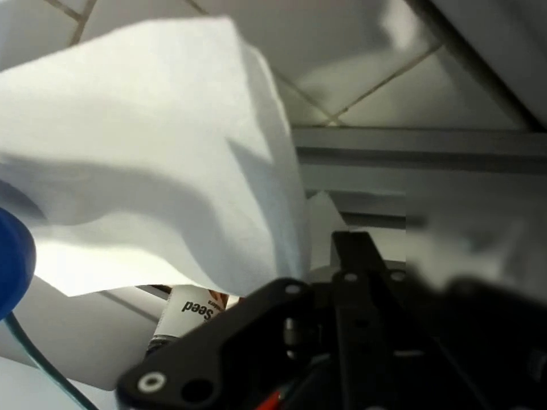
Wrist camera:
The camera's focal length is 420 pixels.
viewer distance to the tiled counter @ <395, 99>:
0.187 meters
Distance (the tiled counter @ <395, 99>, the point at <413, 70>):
0.016 meters
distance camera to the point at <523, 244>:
0.160 meters
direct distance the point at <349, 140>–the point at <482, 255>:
0.076 meters
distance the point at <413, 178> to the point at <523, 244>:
0.048 meters
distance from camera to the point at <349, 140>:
0.194 meters
